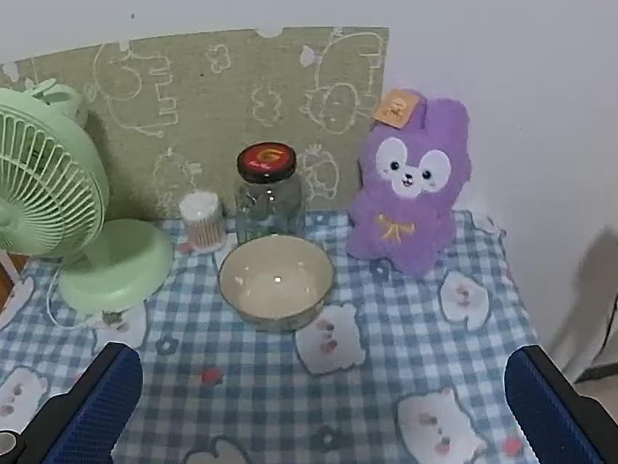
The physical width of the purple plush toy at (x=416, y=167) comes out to twelve centimetres.
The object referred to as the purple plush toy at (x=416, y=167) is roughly twenty-one centimetres long.
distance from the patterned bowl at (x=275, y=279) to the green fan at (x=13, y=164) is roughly thirty-two centimetres
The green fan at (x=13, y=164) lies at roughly thirty-two centimetres from the camera.
